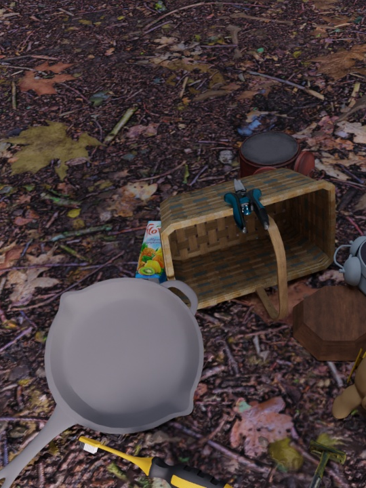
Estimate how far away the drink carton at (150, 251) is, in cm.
94.4
